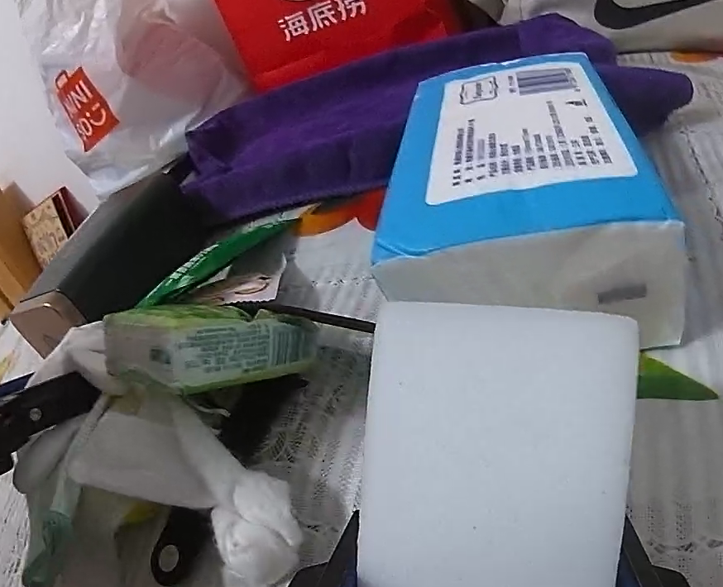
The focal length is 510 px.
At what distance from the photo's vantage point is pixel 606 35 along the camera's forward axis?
0.374 metres

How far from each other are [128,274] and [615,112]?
0.274 metres

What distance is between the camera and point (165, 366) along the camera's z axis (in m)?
0.153

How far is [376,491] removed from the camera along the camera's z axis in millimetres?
90

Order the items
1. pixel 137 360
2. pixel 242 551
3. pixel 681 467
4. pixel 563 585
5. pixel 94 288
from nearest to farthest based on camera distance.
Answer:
1. pixel 563 585
2. pixel 681 467
3. pixel 242 551
4. pixel 137 360
5. pixel 94 288

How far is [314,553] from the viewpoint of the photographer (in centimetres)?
14.3

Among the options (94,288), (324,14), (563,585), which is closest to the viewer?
(563,585)

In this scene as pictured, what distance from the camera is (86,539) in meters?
0.152

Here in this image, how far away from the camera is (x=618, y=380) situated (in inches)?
3.17

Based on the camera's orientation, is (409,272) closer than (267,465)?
Yes

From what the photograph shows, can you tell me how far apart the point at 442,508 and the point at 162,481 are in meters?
0.112

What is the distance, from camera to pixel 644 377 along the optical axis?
14.2cm

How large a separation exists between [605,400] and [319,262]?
0.657 feet

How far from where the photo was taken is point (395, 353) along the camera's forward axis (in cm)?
9.7

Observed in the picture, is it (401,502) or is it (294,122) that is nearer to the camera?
(401,502)

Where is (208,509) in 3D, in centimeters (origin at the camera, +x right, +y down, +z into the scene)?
(-5.5, 6.8, 15.5)

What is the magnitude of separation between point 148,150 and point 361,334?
0.461 m

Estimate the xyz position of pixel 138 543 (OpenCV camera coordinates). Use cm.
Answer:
(-9.4, 9.0, 17.1)

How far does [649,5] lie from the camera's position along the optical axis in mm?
337

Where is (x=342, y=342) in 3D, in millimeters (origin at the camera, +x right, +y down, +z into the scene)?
(-8, 20, 212)

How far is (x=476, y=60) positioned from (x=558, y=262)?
0.355 m

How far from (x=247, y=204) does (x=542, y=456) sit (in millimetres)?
284
